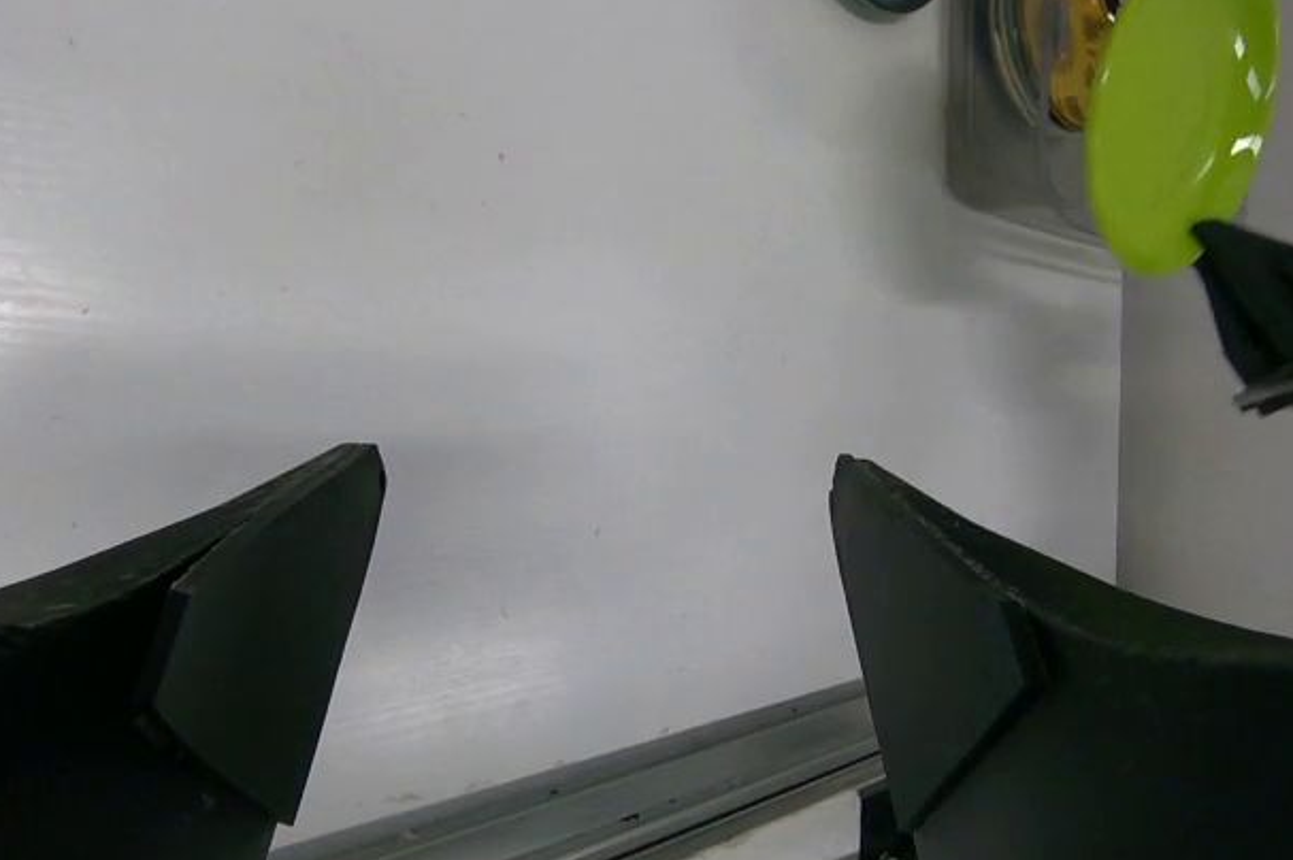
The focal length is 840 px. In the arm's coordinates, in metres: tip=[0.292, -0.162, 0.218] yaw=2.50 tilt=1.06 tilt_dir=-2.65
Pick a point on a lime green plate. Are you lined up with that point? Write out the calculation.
Lime green plate: pixel (1181, 107)
Going straight down, the gripper lands at: (284, 430)
Gap right in the image ≈ 0.376 m
Gap up in the image ≈ 0.161 m
Image right, in the arm's axes = (cos(yaw), sin(yaw)) = (cos(2.50), sin(2.50)) = (-0.801, 0.598)
Image up, in the arm's axes = (-sin(yaw), cos(yaw)) = (-0.598, -0.801)
Move = gap right * image right + gap up * image up = 0.376 * (-0.801, 0.598) + 0.161 * (-0.598, -0.801) = (-0.397, 0.096) m
New position = tip + move = (0.292, -0.162) + (-0.397, 0.096) = (-0.105, -0.066) m
Distance to move = sqrt((-0.397)^2 + 0.096^2) = 0.408 m
Lined up (within 0.02 m)? 0.408 >= 0.02, so no
